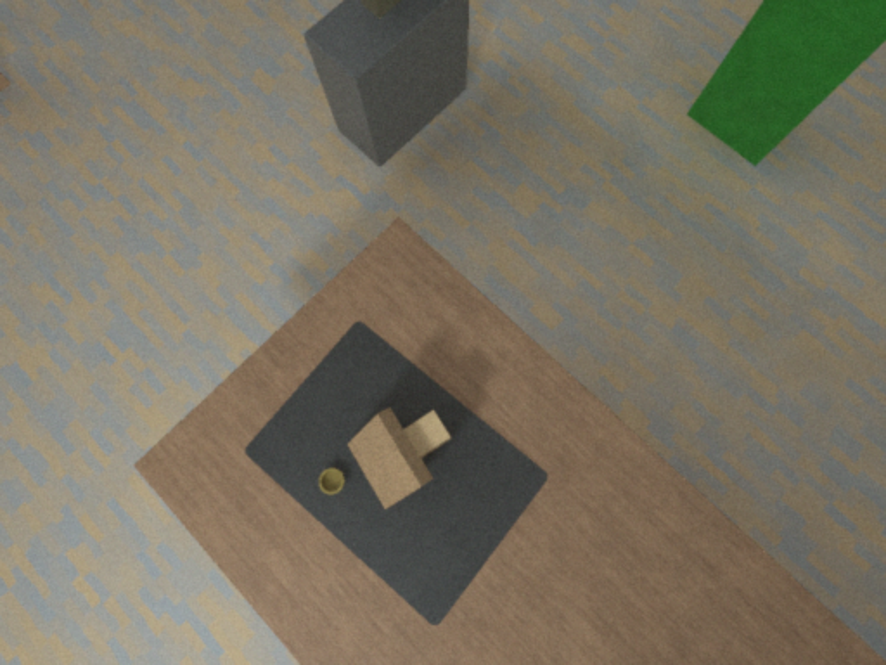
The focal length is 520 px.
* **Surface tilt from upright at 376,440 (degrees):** 35
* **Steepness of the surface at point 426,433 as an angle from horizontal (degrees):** 0
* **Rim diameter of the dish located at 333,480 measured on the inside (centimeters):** 4.4
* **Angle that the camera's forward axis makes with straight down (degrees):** 13
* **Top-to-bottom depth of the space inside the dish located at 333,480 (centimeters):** 1.7
